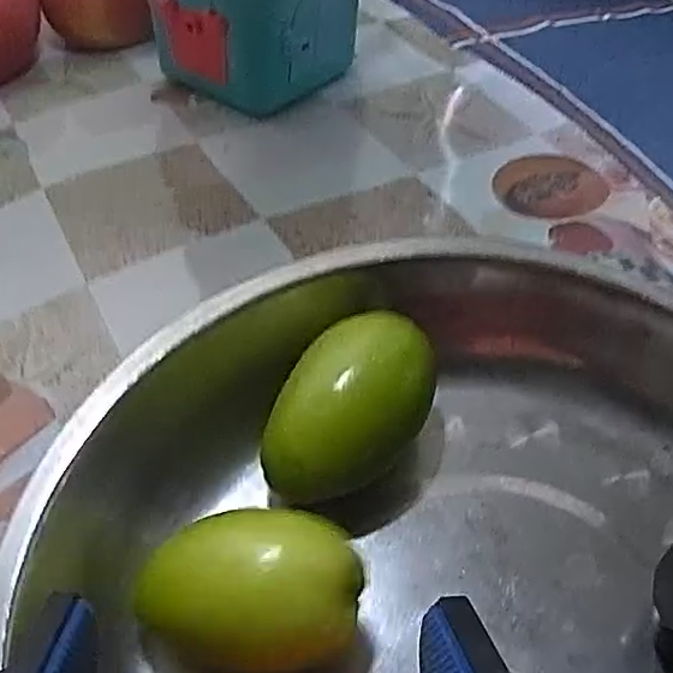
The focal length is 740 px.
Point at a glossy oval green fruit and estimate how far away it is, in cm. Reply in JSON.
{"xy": [254, 595], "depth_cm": 15.3}
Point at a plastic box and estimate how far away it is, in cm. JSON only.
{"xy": [254, 30], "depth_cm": 26.7}
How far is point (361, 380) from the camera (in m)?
0.181
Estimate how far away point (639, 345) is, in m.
0.198
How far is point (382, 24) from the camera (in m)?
0.354
